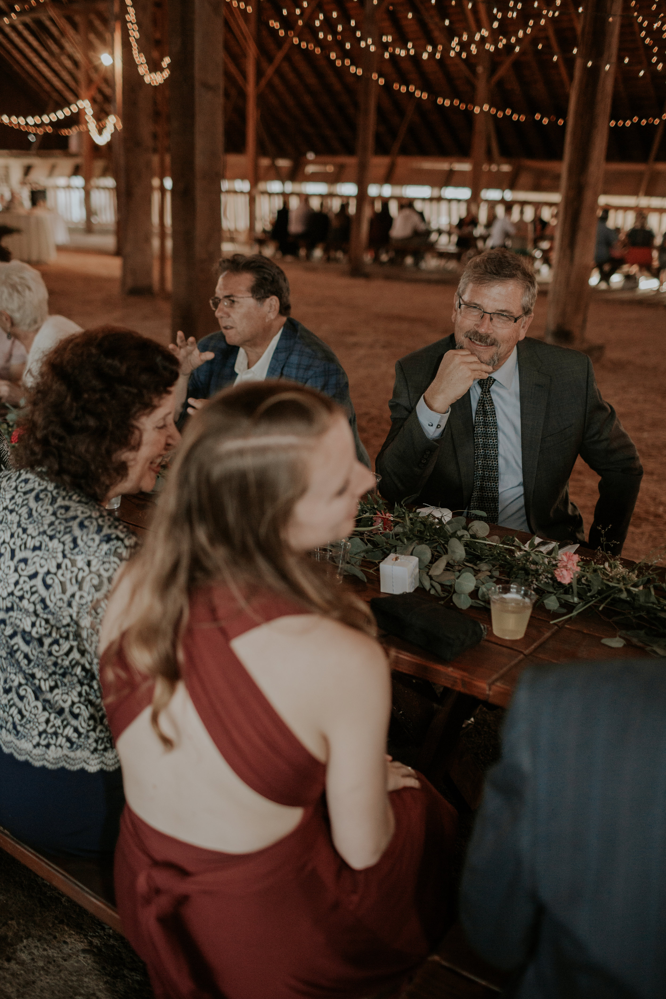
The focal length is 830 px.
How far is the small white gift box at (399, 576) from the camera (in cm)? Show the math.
Endpoints: (397, 554), (397, 594)
Physical size ≈ 8.6 cm
Size in pixels = 594 - 554 = 40 px
Depth = focal length * physical size / size in pixels = 830 * 8.6 / 40 = 178.4 cm
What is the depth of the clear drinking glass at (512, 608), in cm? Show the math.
Endpoints: (513, 583), (513, 639)
Physical size ≈ 10.9 cm
Size in pixels = 639 - 583 = 56 px
Depth = focal length * physical size / size in pixels = 830 * 10.9 / 56 = 161.6 cm
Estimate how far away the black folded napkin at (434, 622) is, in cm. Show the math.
Endpoints: (373, 598), (471, 647)
Physical size ≈ 20.9 cm
Size in pixels = sqrt((471 - 373)^2 + (647 - 598)^2) = 110 px
Depth = focal length * physical size / size in pixels = 830 * 20.9 / 110 = 157.7 cm
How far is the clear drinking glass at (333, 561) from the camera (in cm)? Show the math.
Endpoints: (339, 540), (339, 583)
Physical size ≈ 9.7 cm
Size in pixels = 583 - 540 = 43 px
Depth = focal length * physical size / size in pixels = 830 * 9.7 / 43 = 187.2 cm
